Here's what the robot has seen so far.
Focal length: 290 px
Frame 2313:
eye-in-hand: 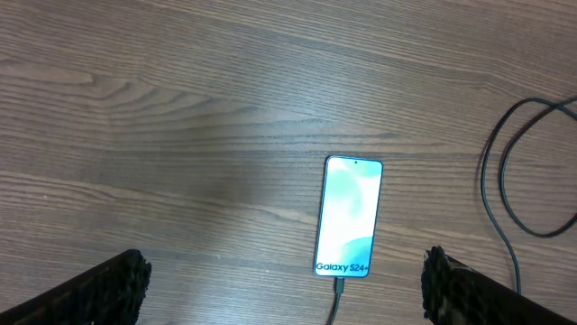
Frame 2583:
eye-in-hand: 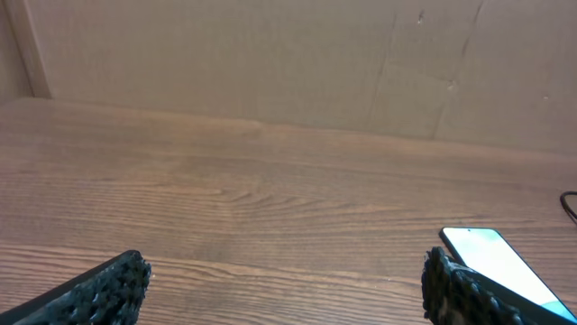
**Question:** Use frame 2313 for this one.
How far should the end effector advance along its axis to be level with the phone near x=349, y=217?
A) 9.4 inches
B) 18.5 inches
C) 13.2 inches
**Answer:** A

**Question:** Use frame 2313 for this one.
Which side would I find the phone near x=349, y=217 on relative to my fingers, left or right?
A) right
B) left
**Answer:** A

